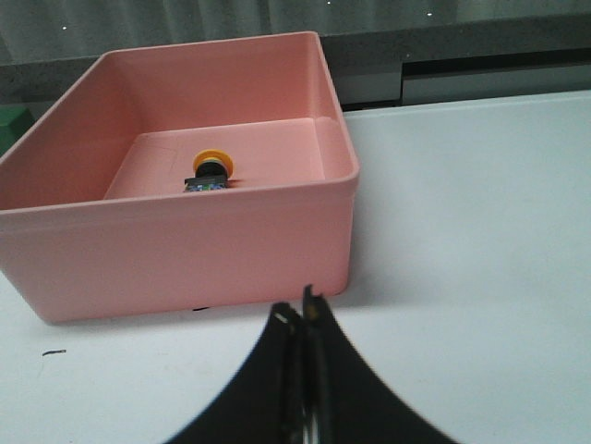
- Checking: how far is point 138,55 from my camera right now?
- About 50.5 centimetres from the camera.
- Distance of point 383,74 from the lens?
- Depth: 55.9 centimetres.
- depth of point 280,373
- Looks like 8.0 centimetres.
- Give the 3D distance separating point 254,160 and point 508,157.
- Roughly 25.5 centimetres.
- How far is it from point 333,265 over to point 383,74?
- Looks like 34.1 centimetres.
- Give me the range from the camera to point 333,265.
- Estimated at 29.8 centimetres.
